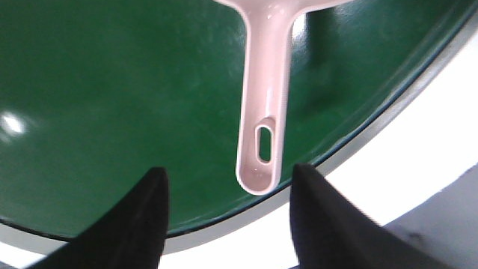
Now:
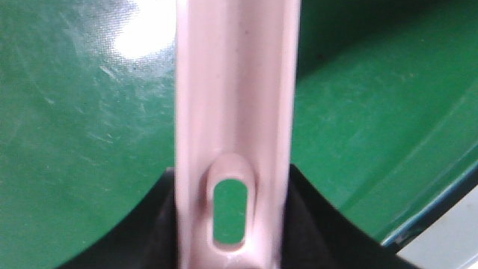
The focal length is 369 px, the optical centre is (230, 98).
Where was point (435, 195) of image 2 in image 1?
[432, 49]
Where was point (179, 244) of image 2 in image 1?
on the gripper
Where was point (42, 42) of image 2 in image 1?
out of view
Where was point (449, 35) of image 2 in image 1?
out of view
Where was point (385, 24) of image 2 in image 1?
out of view
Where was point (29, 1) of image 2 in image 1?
out of view
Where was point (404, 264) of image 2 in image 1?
on the gripper
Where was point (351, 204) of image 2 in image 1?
[361, 54]
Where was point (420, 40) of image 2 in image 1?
out of view
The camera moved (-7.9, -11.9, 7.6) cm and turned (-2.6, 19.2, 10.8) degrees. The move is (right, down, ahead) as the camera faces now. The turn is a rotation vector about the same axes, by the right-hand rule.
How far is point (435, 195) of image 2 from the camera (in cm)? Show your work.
Match in image 1: (432, 49)
Lens distortion: small
Without the rotation = (432, 49) rotated by (2.6, -19.2, -10.8) degrees = (281, 16)
Shift in y = 16 - 195 = -179 px
Pixels from centre = 16 - 98 = -82 px
Depth = (focal length · move down - pixels from centre · move ahead) / shift = (369 · (-11.9) - (-82) · 7.6) / (-179) = (-4391.1 - (-623.2)) / (-179) = -3767.9 / (-179) = 21.0 cm
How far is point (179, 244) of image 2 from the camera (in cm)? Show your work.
Match in image 1: it moves with the camera, so can't triangulate
Estimated depth ≈ 7.3 cm
